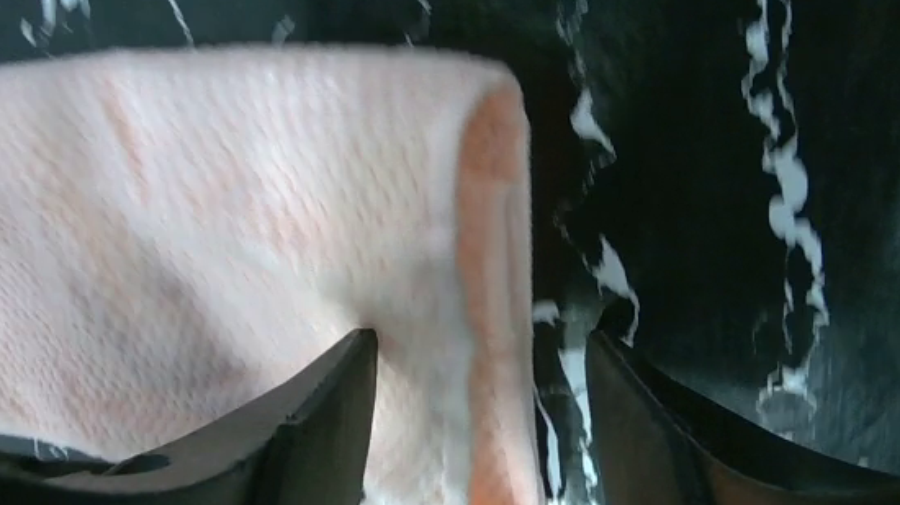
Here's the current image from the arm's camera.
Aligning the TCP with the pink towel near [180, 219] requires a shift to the left.
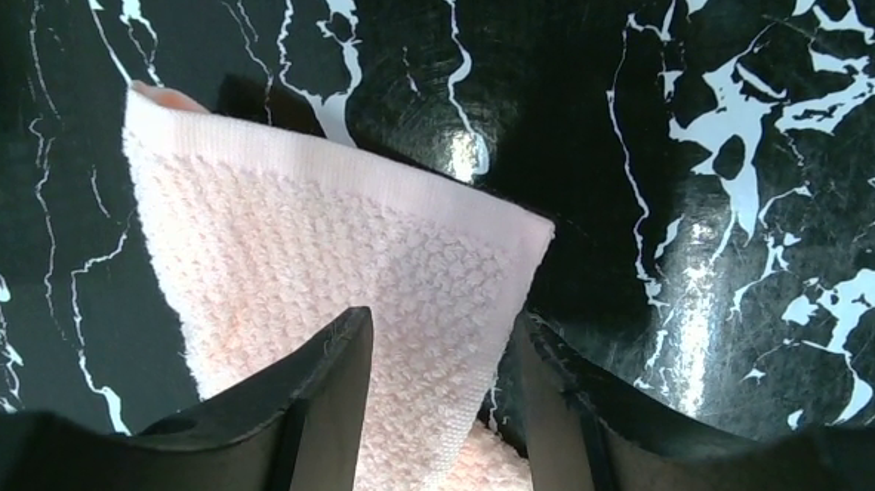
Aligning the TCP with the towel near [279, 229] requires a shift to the left.
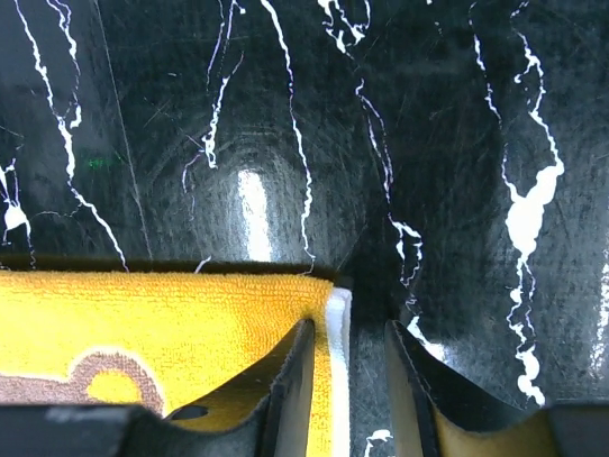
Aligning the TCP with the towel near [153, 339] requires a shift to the left.
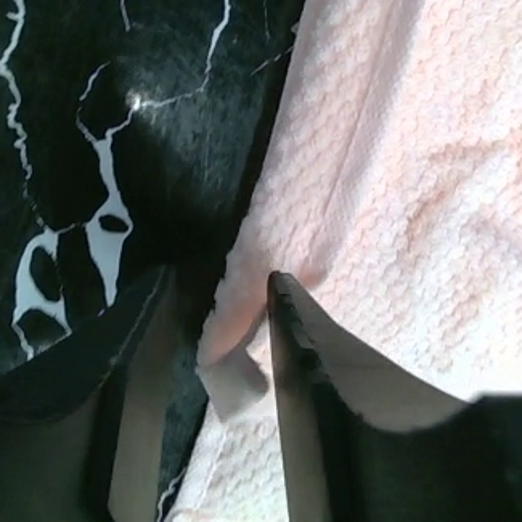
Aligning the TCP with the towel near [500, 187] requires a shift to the right.
